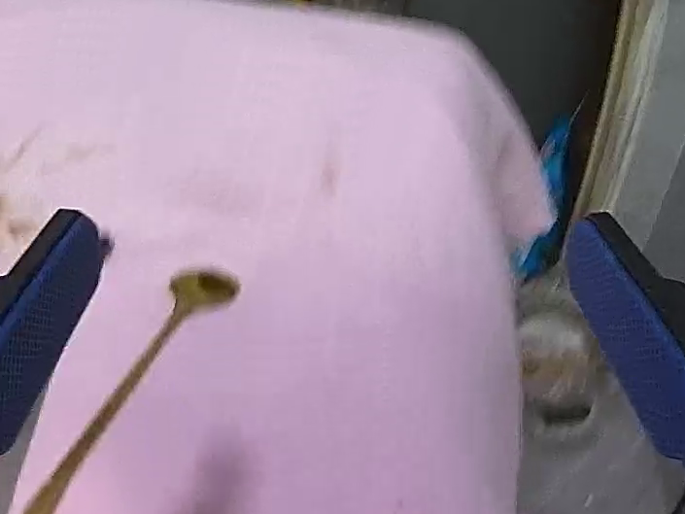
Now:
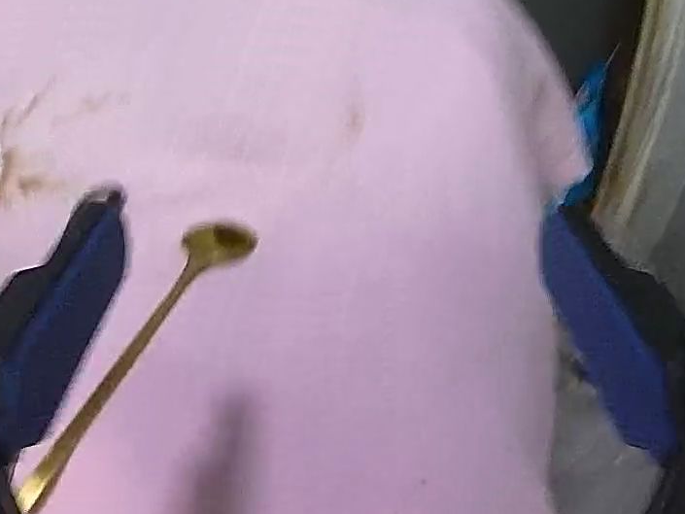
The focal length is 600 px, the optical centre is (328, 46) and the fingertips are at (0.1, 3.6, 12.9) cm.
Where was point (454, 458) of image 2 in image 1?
[431, 492]
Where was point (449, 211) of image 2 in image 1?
[421, 264]
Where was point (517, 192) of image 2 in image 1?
[484, 246]
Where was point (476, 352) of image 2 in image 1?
[448, 396]
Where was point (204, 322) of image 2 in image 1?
[192, 363]
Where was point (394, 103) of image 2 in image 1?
[368, 159]
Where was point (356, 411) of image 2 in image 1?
[338, 447]
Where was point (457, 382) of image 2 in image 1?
[431, 423]
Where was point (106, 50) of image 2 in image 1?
[90, 100]
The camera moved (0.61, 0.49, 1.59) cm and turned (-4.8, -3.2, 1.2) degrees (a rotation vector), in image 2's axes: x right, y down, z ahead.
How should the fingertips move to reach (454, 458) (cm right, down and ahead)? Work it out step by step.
In image 1: (431, 492)
Lens distortion: too large to triangulate
Depth by eye ≈ 13.4 cm
Right of the camera ≈ 3.5 cm
Down from the camera ≈ 11.4 cm
Offset = (right, down, depth) − fingertips = (3.5, 11.4, 13.4) − (0.1, 3.6, 12.9) = (3.4, 7.8, 0.5) cm
Would the fingertips close on that exact spot? no
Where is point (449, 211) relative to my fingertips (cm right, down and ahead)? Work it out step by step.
In image 1: (421, 264)
Lens distortion: small
Without the rotation = (421, 264) rotated by (4.8, 3.2, -1.2) degrees = (457, 208)
Parallax in x = 457 − 449 = 8 px, too small to triangulate
Depth by eye ≈ 22.3 cm
Right of the camera ≈ 4.7 cm
Down from the camera ≈ 6.4 cm
Offset = (right, down, depth) − fingertips = (4.7, 6.4, 22.3) − (0.1, 3.6, 12.9) = (4.6, 2.8, 9.4) cm
Would the fingertips close on that exact spot? no
